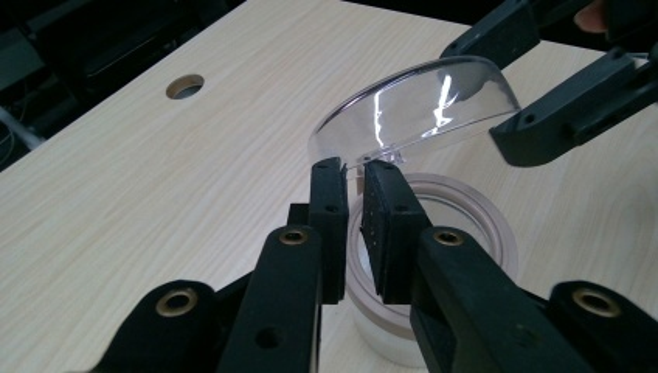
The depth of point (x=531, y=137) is 11 centimeters.
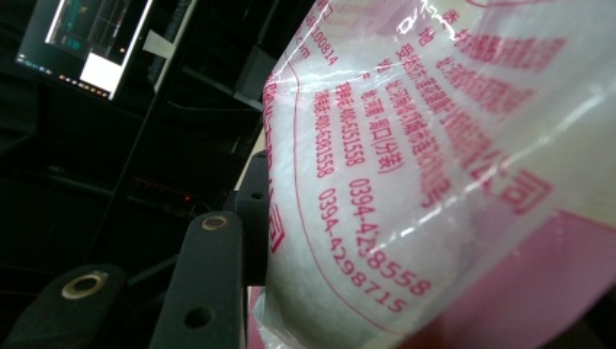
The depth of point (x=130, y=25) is 154 centimeters.
